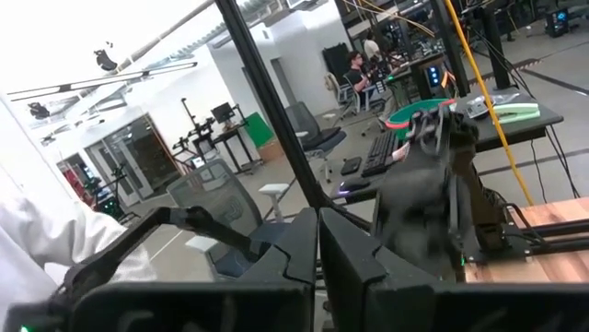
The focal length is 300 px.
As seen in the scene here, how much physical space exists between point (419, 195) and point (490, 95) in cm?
115.9

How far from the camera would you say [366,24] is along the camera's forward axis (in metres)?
4.831

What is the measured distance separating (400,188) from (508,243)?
545 millimetres

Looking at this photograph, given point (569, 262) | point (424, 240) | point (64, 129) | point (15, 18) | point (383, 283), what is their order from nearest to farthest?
point (383, 283), point (424, 240), point (569, 262), point (15, 18), point (64, 129)

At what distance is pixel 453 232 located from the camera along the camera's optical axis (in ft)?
0.839

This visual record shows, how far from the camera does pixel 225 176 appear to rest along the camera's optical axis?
7.155 ft

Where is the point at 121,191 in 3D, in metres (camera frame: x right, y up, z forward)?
(-2.983, -0.401, 5.160)

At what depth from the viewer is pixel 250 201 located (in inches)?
88.31

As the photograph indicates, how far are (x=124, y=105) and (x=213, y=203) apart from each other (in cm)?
405.1

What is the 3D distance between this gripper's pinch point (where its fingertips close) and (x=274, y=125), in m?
0.632

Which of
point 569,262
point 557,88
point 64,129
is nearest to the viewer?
point 569,262

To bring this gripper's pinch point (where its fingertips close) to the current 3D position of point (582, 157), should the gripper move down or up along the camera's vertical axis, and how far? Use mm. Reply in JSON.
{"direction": "up", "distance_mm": 106}

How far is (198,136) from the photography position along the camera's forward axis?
208.32 inches

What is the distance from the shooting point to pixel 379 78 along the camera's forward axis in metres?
4.477

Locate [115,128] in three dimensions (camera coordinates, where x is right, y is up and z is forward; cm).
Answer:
(-303.1, 68.3, 504.8)

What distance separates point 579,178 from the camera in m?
2.074

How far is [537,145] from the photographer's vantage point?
2.655 meters

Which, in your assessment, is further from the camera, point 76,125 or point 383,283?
point 76,125

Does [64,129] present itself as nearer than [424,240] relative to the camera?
No

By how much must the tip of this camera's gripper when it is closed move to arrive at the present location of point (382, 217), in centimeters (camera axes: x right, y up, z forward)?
(8.3, -3.2, 19.5)

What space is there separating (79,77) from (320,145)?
11.094 feet

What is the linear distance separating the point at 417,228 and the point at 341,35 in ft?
17.759

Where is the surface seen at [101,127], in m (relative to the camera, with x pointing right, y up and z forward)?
(-3.220, 0.689, 4.965)

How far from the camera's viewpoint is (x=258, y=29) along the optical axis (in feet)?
16.654

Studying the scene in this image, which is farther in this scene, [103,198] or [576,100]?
[103,198]

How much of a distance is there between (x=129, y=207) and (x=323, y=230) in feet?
19.411

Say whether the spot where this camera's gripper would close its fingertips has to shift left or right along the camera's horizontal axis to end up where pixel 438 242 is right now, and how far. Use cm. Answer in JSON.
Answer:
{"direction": "right", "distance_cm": 11.9}
